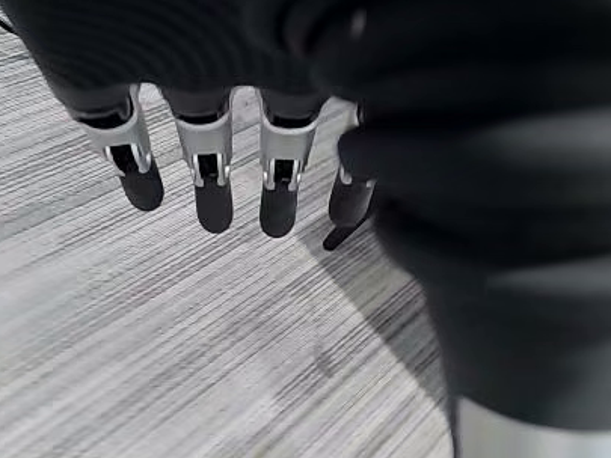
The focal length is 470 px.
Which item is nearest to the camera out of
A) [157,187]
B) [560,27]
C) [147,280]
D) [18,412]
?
[560,27]

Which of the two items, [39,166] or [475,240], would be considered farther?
[39,166]

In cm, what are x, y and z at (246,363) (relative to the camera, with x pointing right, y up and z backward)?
(-7.8, -18.2, -60.6)

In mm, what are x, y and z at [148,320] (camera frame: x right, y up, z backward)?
(-205, -119, -587)

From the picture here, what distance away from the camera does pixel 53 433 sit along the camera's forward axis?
47.2cm

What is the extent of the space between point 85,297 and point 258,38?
0.584 meters

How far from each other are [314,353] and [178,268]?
228mm

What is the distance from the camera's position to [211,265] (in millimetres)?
665

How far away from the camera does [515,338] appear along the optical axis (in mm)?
58

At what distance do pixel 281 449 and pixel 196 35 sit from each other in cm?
58.0

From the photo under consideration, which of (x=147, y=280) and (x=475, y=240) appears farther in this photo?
(x=147, y=280)

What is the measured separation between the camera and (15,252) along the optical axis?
0.569m

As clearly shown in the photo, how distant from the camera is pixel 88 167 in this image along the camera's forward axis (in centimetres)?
67.8

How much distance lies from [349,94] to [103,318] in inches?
22.69

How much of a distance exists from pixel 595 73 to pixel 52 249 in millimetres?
652

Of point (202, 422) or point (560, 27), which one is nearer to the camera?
point (560, 27)

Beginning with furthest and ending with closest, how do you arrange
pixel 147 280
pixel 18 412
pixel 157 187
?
pixel 147 280 > pixel 18 412 > pixel 157 187

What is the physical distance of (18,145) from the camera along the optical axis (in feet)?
2.151

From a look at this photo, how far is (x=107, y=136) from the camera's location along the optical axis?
0.133m

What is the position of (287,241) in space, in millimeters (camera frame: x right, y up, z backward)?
(-29, -22, -739)

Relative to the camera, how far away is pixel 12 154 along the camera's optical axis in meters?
0.645

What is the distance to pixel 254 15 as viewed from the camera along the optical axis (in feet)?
0.216

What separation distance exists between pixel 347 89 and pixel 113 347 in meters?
0.565
